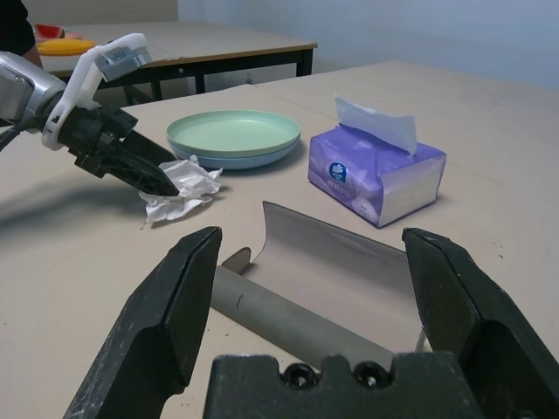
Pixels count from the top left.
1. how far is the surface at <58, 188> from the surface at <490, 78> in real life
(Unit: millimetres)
approx. 1110 millimetres
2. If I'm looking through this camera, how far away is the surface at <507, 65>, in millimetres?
approx. 1136 millimetres
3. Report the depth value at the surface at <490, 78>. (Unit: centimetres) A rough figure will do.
approx. 98 centimetres
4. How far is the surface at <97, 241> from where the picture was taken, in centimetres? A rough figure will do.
approx. 32 centimetres
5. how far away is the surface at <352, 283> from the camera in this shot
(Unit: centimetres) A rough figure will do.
approx. 28 centimetres
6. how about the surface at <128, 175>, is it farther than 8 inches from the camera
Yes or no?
yes
